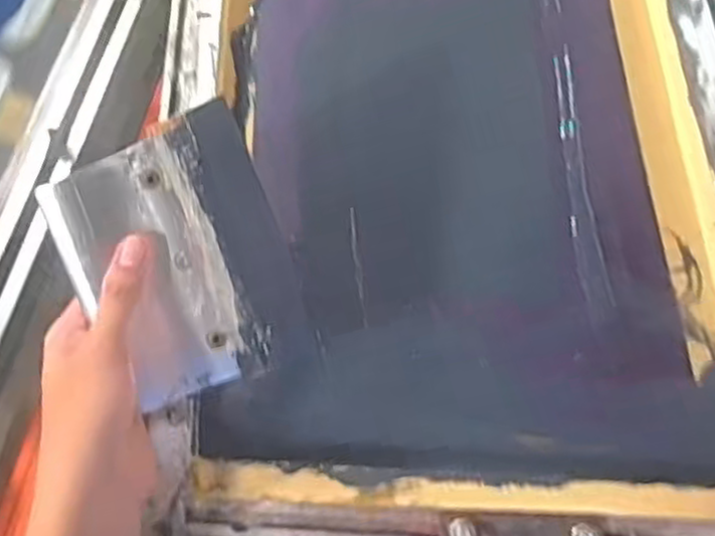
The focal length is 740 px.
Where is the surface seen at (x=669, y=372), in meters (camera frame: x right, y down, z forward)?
(0.178, 0.057, 0.501)

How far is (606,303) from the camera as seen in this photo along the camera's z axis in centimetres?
51.4

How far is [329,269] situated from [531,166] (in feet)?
0.53

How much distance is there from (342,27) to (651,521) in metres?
0.38

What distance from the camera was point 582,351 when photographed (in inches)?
19.76

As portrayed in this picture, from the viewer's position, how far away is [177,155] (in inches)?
15.39

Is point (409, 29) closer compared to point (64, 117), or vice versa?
point (409, 29)

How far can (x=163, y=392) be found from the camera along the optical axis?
0.41 m

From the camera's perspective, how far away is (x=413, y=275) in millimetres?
515

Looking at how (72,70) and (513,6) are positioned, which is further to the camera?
(72,70)

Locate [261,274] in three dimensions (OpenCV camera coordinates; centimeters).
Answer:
(-5.6, 0.2, 41.8)

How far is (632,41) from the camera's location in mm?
574

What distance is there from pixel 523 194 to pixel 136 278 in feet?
0.92

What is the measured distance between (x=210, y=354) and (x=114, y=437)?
7.0 centimetres

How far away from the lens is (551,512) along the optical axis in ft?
1.44

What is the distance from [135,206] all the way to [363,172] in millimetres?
194

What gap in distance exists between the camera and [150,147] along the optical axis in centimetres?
38.7

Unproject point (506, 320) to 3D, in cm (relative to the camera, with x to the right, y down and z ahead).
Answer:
(8.8, 2.9, 50.7)

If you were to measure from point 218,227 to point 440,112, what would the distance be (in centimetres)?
22.5

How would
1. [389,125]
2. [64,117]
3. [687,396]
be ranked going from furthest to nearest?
[64,117] → [389,125] → [687,396]

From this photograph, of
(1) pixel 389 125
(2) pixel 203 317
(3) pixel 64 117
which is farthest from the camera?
(3) pixel 64 117

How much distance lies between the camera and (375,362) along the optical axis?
1.595ft

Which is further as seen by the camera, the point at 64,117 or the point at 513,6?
the point at 64,117
